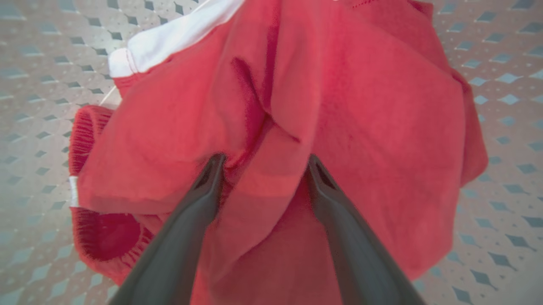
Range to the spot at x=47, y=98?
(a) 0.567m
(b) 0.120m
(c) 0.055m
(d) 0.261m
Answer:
(b)
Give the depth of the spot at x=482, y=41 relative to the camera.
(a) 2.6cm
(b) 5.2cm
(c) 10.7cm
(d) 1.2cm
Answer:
(c)
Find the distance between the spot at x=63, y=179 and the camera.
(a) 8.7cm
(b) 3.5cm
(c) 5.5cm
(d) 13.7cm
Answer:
(d)
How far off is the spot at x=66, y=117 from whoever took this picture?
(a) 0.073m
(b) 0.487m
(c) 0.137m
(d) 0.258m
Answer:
(c)
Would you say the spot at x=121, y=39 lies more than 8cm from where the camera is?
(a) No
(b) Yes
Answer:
(b)
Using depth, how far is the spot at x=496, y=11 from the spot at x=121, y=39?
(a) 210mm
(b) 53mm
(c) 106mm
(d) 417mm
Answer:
(a)
